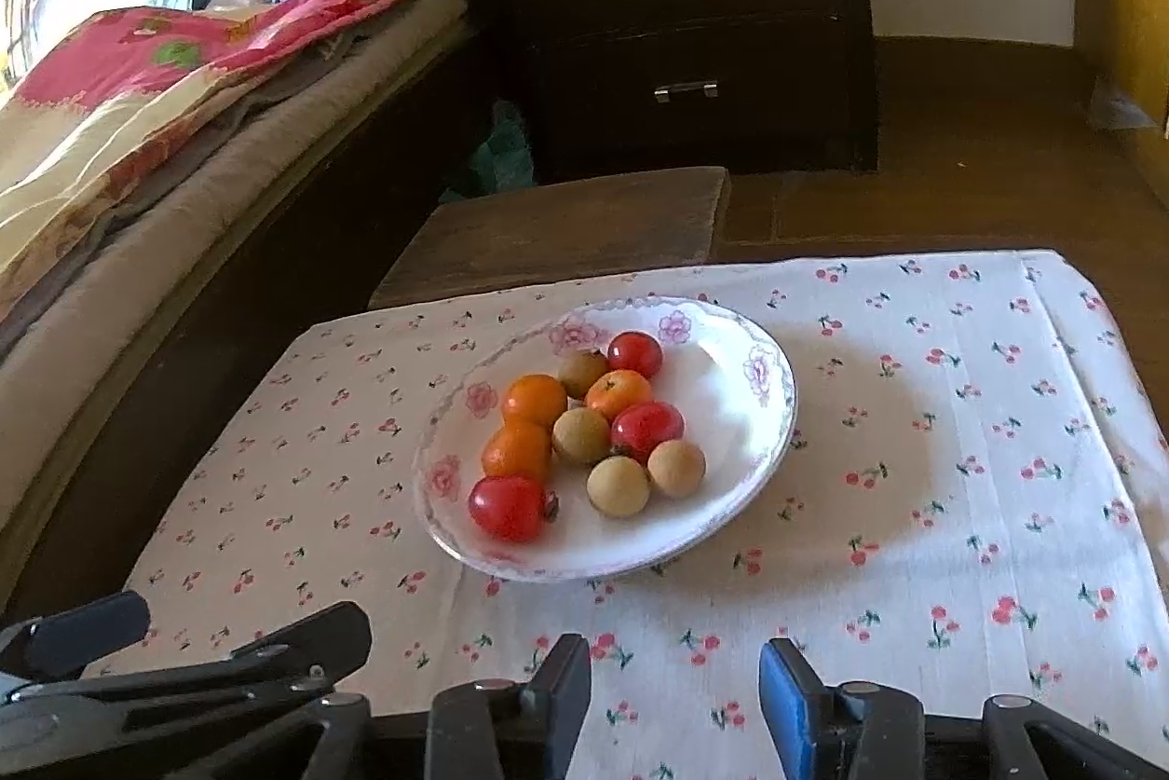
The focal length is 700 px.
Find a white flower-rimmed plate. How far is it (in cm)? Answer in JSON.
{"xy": [725, 372], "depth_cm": 34.7}
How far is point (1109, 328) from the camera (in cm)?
32.7
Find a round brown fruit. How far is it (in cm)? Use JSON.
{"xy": [678, 464], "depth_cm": 29.5}
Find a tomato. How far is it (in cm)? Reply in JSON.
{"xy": [508, 506], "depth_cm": 29.2}
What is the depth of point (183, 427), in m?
0.42
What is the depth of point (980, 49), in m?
1.04
